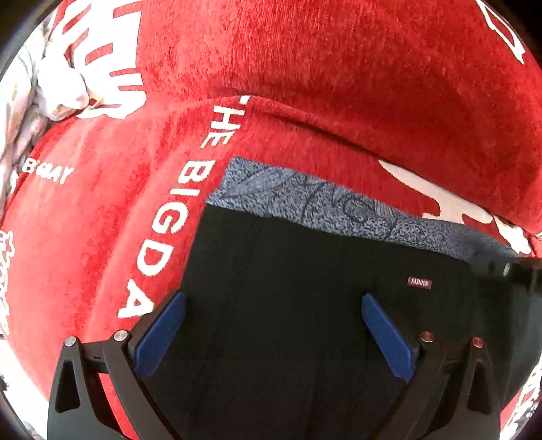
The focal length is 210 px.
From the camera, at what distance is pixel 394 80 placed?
0.120 meters

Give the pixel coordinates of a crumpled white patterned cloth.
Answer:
(34,94)

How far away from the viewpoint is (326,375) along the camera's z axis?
98 mm

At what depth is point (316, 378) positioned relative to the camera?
0.320ft

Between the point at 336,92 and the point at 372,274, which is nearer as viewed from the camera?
the point at 372,274

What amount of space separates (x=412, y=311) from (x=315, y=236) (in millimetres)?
79

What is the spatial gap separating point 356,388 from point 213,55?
31.2 cm

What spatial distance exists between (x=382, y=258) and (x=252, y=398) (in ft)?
0.372

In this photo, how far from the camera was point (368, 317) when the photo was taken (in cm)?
9.9

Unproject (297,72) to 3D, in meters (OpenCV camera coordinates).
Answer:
(0.023, -0.145, 0.151)

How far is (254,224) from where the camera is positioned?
0.121m

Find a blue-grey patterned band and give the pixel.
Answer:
(304,199)

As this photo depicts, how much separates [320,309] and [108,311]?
17.0cm

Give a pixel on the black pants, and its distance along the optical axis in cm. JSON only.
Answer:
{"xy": [304, 278], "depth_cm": 11.0}

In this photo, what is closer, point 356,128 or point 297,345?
point 297,345

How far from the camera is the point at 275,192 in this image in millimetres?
129

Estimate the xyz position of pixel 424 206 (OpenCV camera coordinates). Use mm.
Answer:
(153, -24, 169)

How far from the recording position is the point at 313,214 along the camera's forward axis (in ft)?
0.400

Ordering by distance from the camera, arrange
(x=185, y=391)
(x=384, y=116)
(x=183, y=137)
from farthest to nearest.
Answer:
1. (x=183, y=137)
2. (x=384, y=116)
3. (x=185, y=391)

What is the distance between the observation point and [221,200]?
0.130 m

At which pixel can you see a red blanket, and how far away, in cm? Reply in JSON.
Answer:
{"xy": [304, 84], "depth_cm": 16.1}
